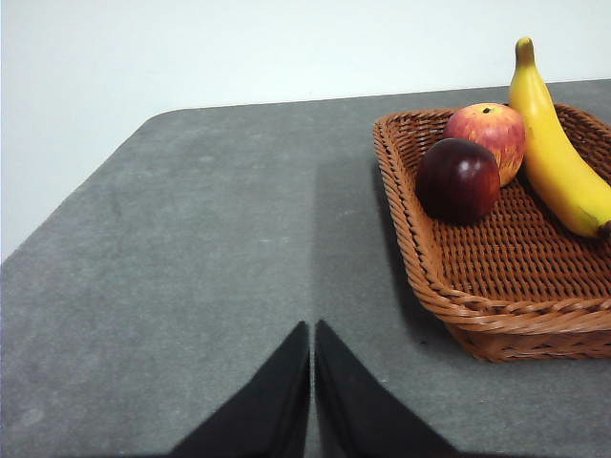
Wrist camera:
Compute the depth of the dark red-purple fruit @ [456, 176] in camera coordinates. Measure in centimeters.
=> 32.0 cm
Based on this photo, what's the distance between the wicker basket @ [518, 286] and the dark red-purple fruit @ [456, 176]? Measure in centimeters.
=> 9.0 cm
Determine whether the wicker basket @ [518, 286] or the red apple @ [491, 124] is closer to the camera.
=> the wicker basket
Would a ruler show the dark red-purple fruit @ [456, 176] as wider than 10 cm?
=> no
